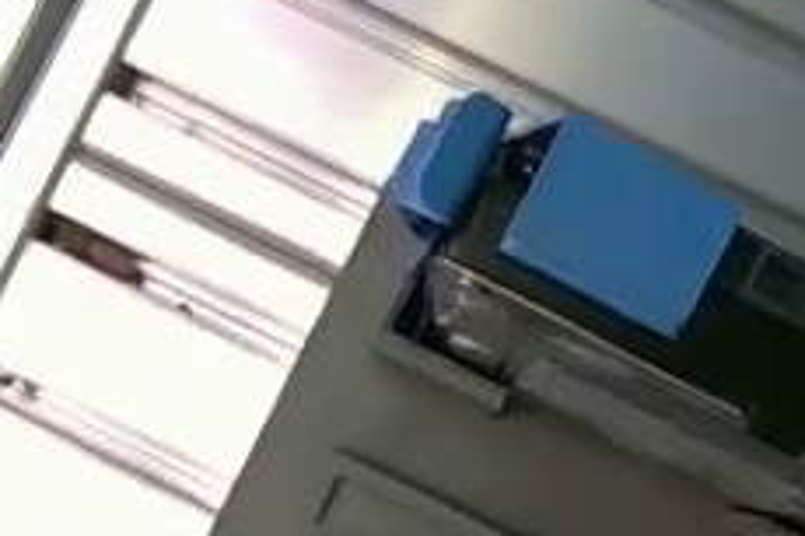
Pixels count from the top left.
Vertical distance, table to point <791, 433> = 155 millimeters
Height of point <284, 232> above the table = 0 millimeters
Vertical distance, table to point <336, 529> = 16 millimeters
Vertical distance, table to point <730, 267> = 155 millimeters
